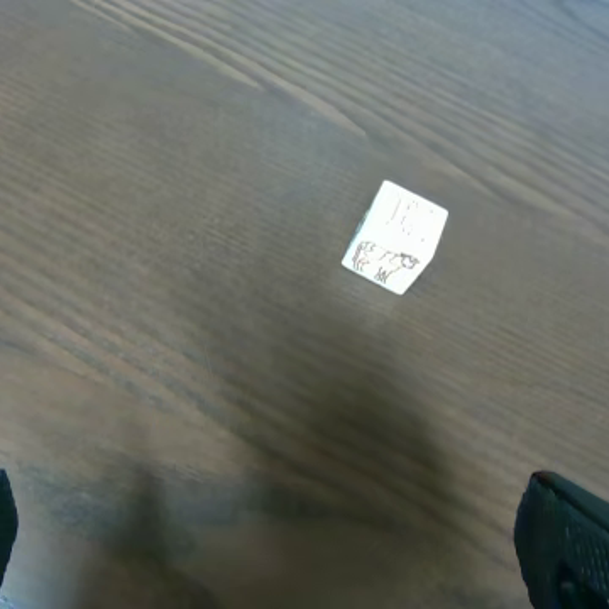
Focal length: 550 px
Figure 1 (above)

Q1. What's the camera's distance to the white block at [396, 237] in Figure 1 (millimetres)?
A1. 217 millimetres

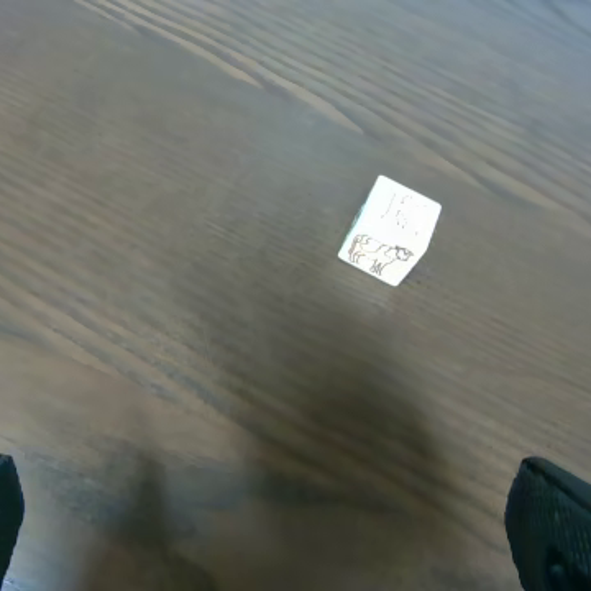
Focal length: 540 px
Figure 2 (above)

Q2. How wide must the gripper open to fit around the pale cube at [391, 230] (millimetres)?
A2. 31 millimetres

